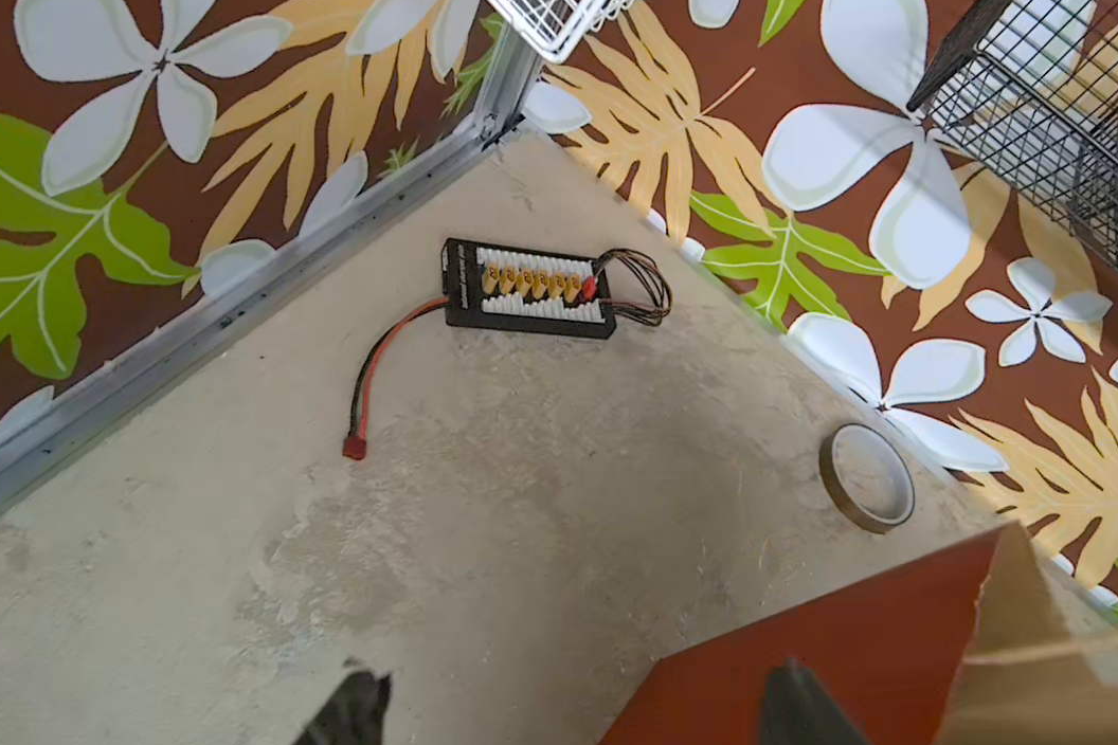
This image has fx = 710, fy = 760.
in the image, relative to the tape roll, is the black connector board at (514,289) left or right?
Left
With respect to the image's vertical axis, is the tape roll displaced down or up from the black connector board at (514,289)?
Down
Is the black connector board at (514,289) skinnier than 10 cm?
Yep
